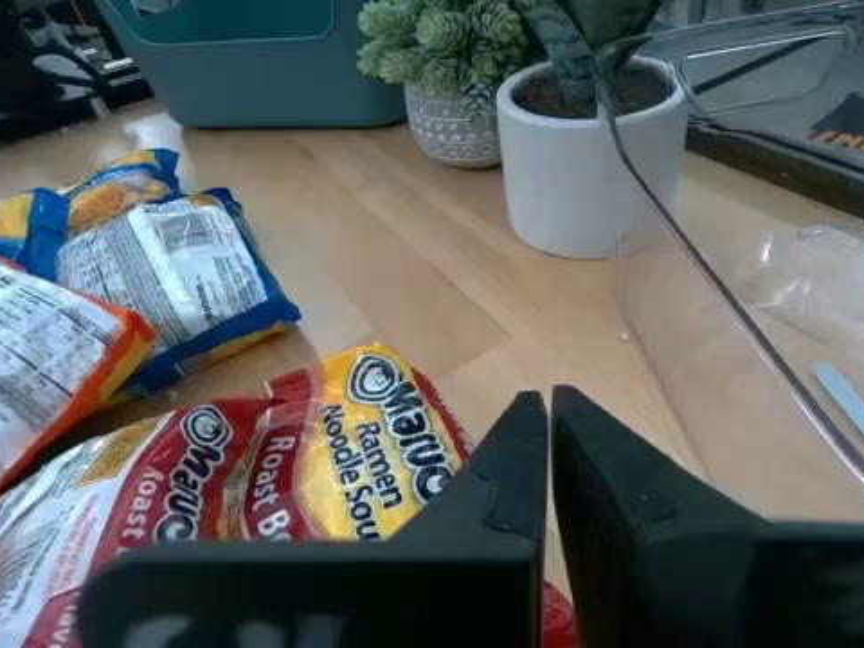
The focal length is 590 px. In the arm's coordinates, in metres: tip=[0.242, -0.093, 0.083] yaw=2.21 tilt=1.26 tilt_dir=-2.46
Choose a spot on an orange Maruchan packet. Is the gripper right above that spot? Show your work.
Orange Maruchan packet: pixel (27, 350)
Spot straight below the gripper: (561, 643)
Error right in the image ~ -0.184 m
Error up in the image ~ 0.086 m
Image right, in the arm's axes = (cos(yaw), sin(yaw)) = (cos(2.21), sin(2.21)) = (-0.597, 0.803)
Image up, in the arm's axes = (-sin(yaw), cos(yaw)) = (-0.803, -0.597)
Move = error right * image right + error up * image up = -0.184 * (-0.597, 0.803) + 0.086 * (-0.803, -0.597) = (0.041, -0.199) m
Target = tip + move = (0.242, -0.093) + (0.041, -0.199) = (0.283, -0.292) m
Distance to move = sqrt(0.041**2 + (-0.199)**2) = 0.203 m
Lined up (within 0.02 m)? 0.203 >= 0.02, so no
